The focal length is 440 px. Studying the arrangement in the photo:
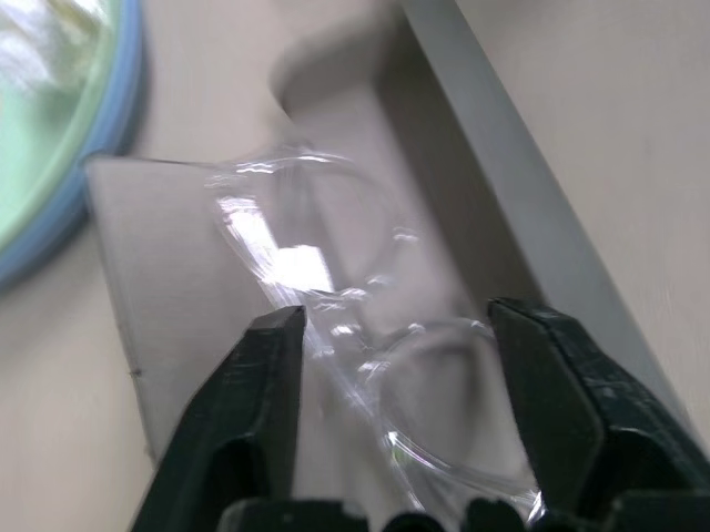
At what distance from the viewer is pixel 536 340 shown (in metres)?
0.080

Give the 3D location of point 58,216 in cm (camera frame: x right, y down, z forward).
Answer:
(-10.2, -1.9, 15.1)

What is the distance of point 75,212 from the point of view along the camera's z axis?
0.156m

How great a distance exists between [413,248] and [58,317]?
133mm

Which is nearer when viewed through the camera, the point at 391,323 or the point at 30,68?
the point at 391,323

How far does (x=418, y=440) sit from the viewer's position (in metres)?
0.114

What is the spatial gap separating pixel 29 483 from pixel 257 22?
0.186 meters

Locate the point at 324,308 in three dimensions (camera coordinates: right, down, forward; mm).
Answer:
(-8, 11, 130)

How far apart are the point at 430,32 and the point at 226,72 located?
0.073 meters

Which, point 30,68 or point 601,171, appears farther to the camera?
point 30,68

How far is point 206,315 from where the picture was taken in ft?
0.388

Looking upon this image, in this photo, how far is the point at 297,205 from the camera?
138mm

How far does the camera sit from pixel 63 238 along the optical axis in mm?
162

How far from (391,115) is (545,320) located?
0.268 feet

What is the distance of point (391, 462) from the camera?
0.116 m

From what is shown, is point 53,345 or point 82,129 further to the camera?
point 53,345

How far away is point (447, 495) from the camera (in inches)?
4.42

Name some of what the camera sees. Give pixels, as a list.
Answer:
- clear glasses (332,277)
